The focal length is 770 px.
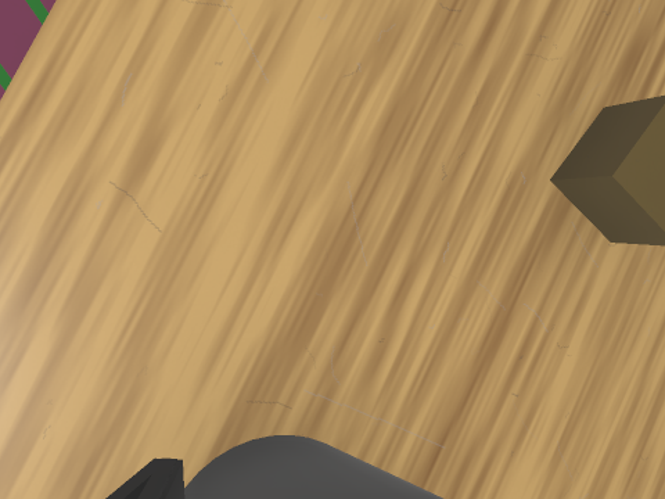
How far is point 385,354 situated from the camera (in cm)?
21.3

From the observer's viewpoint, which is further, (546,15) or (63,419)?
(546,15)

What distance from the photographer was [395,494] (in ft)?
0.45

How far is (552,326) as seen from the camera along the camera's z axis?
9.01 inches

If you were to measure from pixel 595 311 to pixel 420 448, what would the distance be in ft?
0.23

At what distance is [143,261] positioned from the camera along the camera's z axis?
19.3 cm

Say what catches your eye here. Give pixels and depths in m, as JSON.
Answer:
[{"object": "cube", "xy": [643, 172], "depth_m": 0.201}]

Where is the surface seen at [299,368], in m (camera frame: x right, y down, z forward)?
(-0.009, 0.032, 0.206)

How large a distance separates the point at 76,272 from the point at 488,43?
5.03 inches

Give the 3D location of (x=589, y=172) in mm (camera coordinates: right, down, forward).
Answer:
(71, -21, 209)

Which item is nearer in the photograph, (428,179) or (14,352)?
(14,352)

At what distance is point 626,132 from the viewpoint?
208 millimetres

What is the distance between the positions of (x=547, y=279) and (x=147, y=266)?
116 mm

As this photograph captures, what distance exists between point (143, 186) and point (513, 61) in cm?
11.0

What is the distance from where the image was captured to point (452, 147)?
21.6 centimetres

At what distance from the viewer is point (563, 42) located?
225 millimetres

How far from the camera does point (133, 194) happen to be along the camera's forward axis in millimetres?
191
